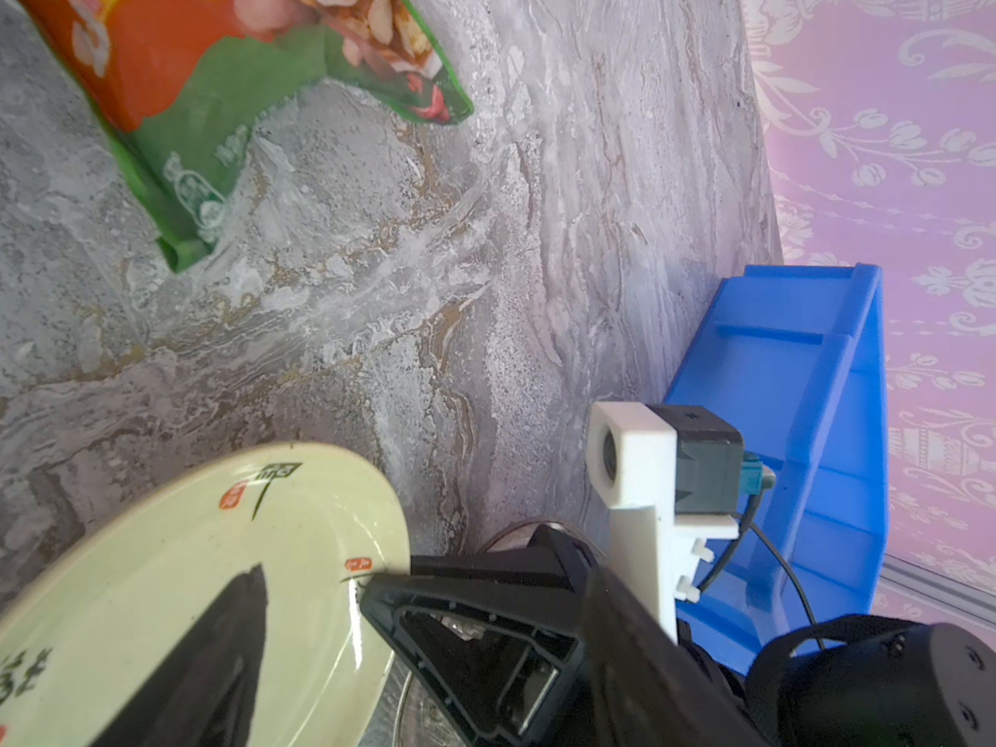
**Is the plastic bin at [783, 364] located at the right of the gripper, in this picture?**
Yep.

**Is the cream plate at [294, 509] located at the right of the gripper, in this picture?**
Nope.

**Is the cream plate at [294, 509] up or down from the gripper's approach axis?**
To aim directly at the cream plate at [294, 509], the end effector must shift, in its own frame, down.

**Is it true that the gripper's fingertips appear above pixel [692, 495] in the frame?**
Nope.

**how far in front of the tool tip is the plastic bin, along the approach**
Still 22.3 cm.

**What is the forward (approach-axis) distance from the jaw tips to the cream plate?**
Still 6.4 cm.

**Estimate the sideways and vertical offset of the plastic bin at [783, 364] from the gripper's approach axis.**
You'd move 23.8 cm to the right and 10.1 cm down.

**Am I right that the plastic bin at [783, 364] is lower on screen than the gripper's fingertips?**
Nope.

